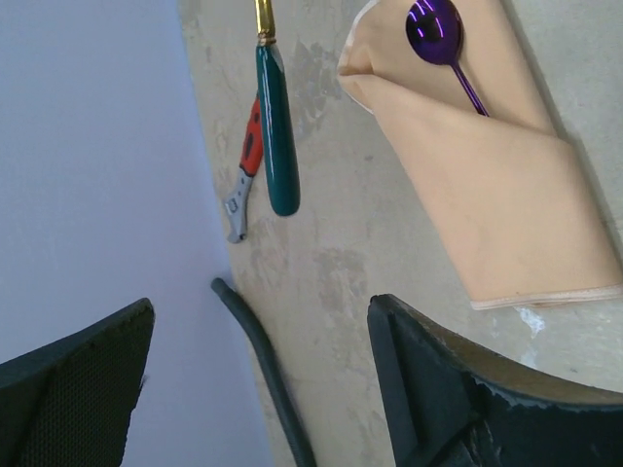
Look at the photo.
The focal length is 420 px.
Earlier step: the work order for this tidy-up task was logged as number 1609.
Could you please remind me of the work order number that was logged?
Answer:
The work order was logged as number 1609.
Estimate depth: the point at (401,441). Tell me briefly.
Answer:
I'd say 13cm.
Does the camera see the point at (198,205) from a shorter distance than the point near (494,185)?
Answer:
No.
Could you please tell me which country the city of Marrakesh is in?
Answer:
Morocco.
depth of the point at (201,170)
Tell me briefly.
Answer:
Approximately 68cm.
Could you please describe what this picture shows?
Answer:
A gripper is above a worn floor where a purple spoon lies partly tucked in a folded peach-coloured cloth or pouch, with a red and grey wrench, a green-handled item and a dark tube nearby.
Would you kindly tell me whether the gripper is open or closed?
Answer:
It is open.
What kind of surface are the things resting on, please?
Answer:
They appear to be on a worn, greyish concrete-like floor beside a pale wall.
